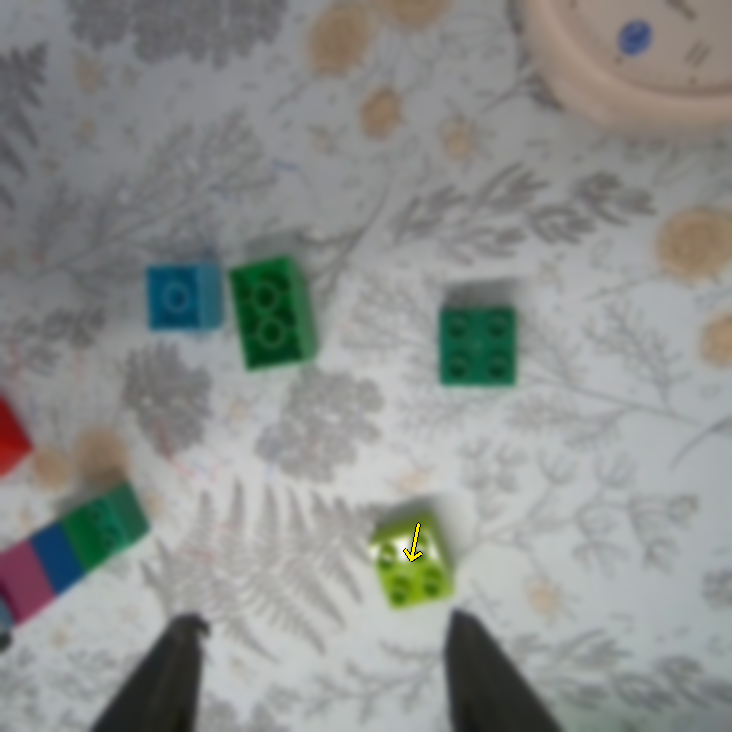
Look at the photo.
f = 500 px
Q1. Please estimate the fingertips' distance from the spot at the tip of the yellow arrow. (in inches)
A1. 5.7 inches.

